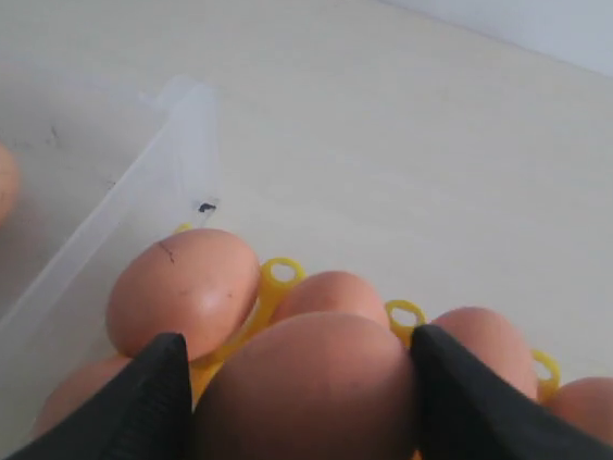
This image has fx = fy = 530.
I'd like the distance from the camera to pixel (233, 291). (Unit: cm)
~17.8 cm.
Can you tell how far pixel (241, 246) is from the camera? (Unit: cm)
~18.5 cm.
How far is pixel (35, 135) from me, looking through this camera? (Unit: cm)
~26.8 cm.
Checking: how far is pixel (42, 260) from my camera right now? (Unit: cm)
~24.1 cm.
